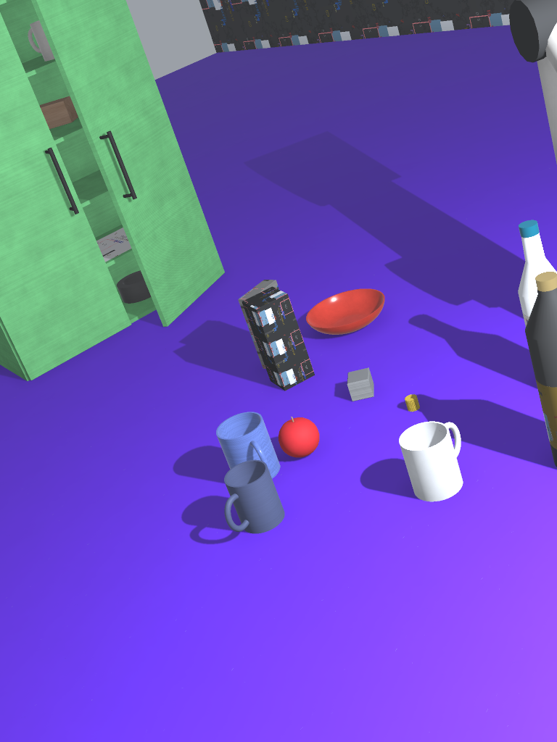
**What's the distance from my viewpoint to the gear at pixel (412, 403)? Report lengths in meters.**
1.77 meters

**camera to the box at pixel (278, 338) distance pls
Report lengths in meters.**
1.96 meters

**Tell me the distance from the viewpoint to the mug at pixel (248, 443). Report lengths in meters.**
1.69 meters

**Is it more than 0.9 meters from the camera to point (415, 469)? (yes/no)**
Yes

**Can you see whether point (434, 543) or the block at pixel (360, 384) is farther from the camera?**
The block at pixel (360, 384)

